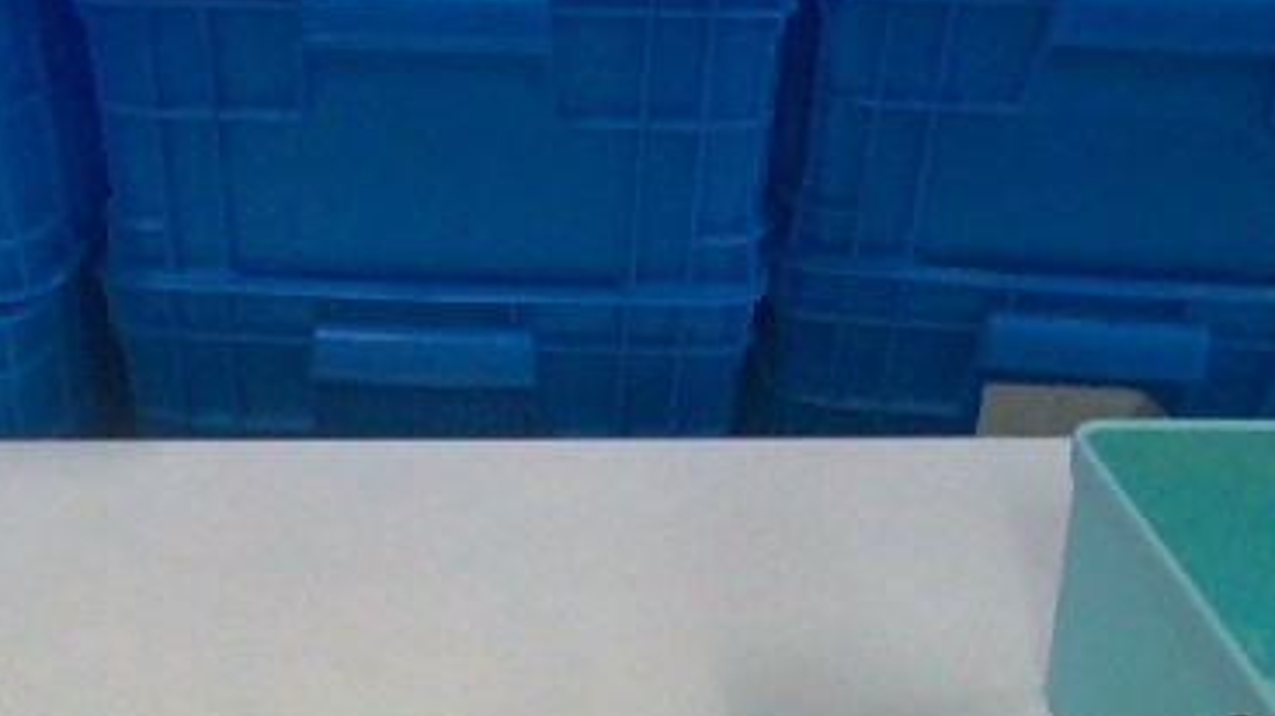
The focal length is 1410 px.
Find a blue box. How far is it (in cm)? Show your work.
Pixel: (495, 102)
Opposite edges: (93, 37), (777, 51)
Size in the image = sqrt((777 - 93)^2 + (51 - 37)^2) = 684 px
Actual size ≈ 28.6 cm
Depth = focal length * actual size / size in the image = 1410 * 28.6 / 684 = 59.0 cm
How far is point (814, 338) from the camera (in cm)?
69.1
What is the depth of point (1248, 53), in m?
0.603
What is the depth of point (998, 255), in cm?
66.2
